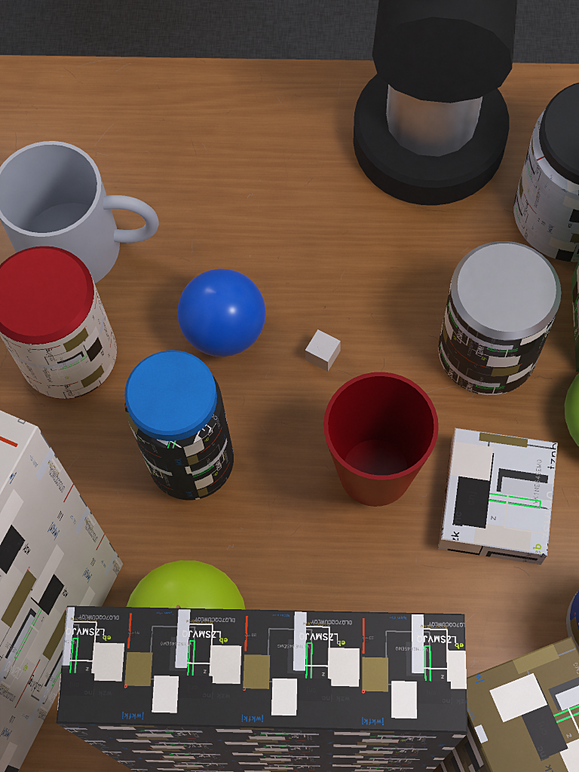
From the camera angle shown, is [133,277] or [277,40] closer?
[133,277]

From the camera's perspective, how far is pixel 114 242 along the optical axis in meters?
0.970

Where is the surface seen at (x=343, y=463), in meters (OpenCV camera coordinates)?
(0.035, 0.050, 0.814)

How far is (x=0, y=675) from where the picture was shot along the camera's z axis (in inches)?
28.58

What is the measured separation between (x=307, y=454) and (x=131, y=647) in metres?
0.347

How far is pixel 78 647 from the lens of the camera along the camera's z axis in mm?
594

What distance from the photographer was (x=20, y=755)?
0.833 meters

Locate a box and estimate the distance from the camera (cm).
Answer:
[264, 688], 58.5 cm

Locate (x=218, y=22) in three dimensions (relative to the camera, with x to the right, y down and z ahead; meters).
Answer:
(-0.116, -0.592, 2.056)

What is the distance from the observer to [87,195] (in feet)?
3.223

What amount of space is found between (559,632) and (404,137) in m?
0.384

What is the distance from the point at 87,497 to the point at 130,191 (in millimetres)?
254

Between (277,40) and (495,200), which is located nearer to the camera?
(495,200)

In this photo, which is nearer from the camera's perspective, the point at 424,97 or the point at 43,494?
the point at 43,494

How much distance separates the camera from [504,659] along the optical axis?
2.832ft

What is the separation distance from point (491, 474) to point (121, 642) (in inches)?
14.48

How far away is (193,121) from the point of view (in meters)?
1.030

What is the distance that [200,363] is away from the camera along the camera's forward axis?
31.40 inches

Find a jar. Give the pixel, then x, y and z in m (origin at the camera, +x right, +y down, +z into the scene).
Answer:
[179, 424], at (-0.068, 0.024, 0.783)
